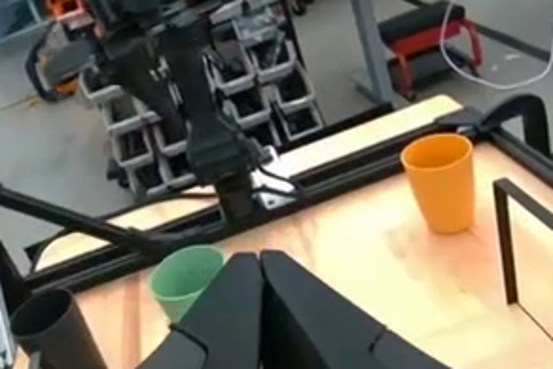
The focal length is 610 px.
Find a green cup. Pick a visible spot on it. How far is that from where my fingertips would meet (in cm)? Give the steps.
Where the fingertips would meet: pixel (255, 275), depth ~ 10.9 cm
Green cup: pixel (186, 271), depth ~ 67.4 cm
Ahead = object depth - fingertip depth = 67.4 - 10.9 = 56.5 cm
Right of the fingertips ~ -2.1 cm
Down from the fingertips ~ 9.1 cm
Straight-line distance = sqrt(ahead**2 + right**2 + down**2) = sqrt(56.5**2 + (-2.1)**2 + 9.1**2) = 57.3 cm
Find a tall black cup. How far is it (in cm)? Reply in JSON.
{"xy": [48, 322], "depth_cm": 67.1}
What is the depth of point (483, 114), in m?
0.88
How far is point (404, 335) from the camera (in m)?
0.62
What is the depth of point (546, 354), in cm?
50.0
